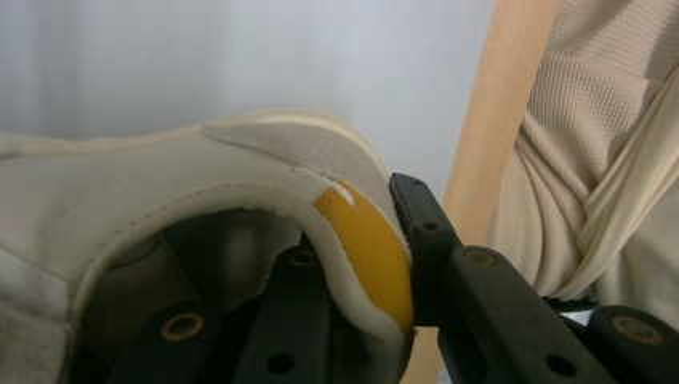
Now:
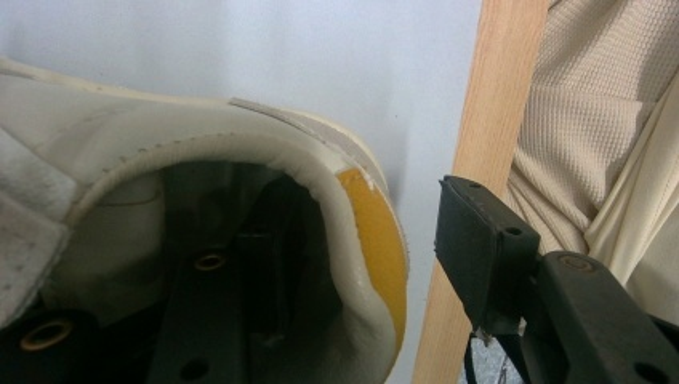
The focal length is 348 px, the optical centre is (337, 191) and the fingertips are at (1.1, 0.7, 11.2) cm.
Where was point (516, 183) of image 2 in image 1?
[525, 149]
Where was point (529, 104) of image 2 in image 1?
[544, 73]
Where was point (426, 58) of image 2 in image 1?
out of view
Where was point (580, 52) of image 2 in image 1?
[601, 24]
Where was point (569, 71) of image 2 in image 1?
[587, 42]
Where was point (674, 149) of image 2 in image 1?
[675, 126]
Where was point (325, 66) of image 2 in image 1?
out of view
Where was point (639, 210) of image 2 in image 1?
[638, 182]
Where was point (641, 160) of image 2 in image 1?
[643, 137]
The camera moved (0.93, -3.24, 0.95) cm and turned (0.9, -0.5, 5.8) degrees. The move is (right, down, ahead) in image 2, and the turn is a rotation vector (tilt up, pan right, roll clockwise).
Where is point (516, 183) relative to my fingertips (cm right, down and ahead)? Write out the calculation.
Match in image 1: (525, 149)
Lens distortion: small
Without the rotation = (525, 149) rotated by (-0.9, 0.5, -5.8) degrees = (524, 135)
Disparity in y = 135 - 183 = -48 px
Pixels from centre = 135 - 191 = -56 px
Depth = (focal length * move down - pixels from centre * move ahead) / disparity = (348 * (-3.24) - (-56) * 0.95) / (-48) = (-1127.52 - (-53.2)) / (-48) = -1074.32 / (-48) = 22.4 cm
Right of the camera = (x - centre x) * depth / focal length = (516 - 337) * 22.4 / 348 = 11.5 cm
Down from the camera = (y - centre y) * depth / focal length = (183 - 191) * 22.4 / 348 = -0.5 cm
From the fingertips = (right, down, depth) - fingertips = (11.5, -0.5, 22.4) - (1.1, 0.7, 11.2) = (10.4, -1.2, 11.2) cm
Between the fingers? no
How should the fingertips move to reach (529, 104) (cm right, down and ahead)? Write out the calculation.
Match in image 1: (544, 73)
Lens distortion: small
Without the rotation = (544, 73) rotated by (-0.9, 0.5, -5.8) degrees = (534, 58)
Disparity in y = 58 - 104 = -46 px
Pixels from centre = 58 - 191 = -133 px
Depth = (focal length * move down - pixels from centre * move ahead) / disparity = (348 * (-3.24) - (-133) * 0.95) / (-46) = (-1127.52 - (-126.35)) / (-46) = -1001.17 / (-46) = 21.8 cm
Right of the camera = (x - centre x) * depth / focal length = (529 - 337) * 21.8 / 348 = 12.0 cm
Down from the camera = (y - centre y) * depth / focal length = (104 - 191) * 21.8 / 348 = -5.5 cm
From the fingertips = (right, down, depth) - fingertips = (12.0, -5.5, 21.8) - (1.1, 0.7, 11.2) = (10.9, -6.2, 10.6) cm
Between the fingers? no
